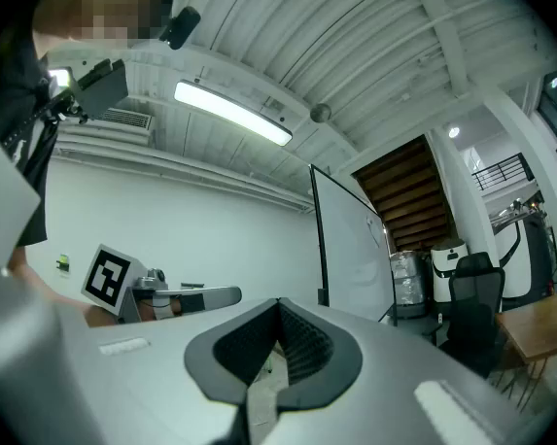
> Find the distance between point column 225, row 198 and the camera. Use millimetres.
2490 millimetres
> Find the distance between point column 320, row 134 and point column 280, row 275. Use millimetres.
2379 millimetres
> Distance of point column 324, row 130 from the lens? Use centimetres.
154.5 centimetres
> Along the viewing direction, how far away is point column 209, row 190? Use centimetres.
236.8 centimetres
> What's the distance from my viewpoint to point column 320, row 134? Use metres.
1.811 metres
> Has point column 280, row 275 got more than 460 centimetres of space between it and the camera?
nope
